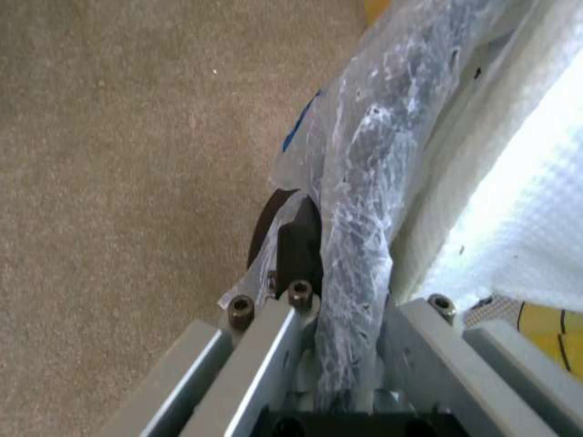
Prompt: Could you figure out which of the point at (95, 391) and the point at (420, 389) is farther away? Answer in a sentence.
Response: The point at (95, 391) lies farther out.

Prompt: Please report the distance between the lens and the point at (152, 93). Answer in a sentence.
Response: I'd estimate 42.1 cm.

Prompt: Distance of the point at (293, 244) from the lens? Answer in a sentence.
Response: The depth is 11.9 cm.

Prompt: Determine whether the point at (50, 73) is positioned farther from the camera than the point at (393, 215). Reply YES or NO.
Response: YES.

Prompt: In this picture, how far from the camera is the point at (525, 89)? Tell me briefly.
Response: Somewhere near 8.1 cm.

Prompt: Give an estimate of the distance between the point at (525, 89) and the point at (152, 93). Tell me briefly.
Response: Around 44.3 cm.

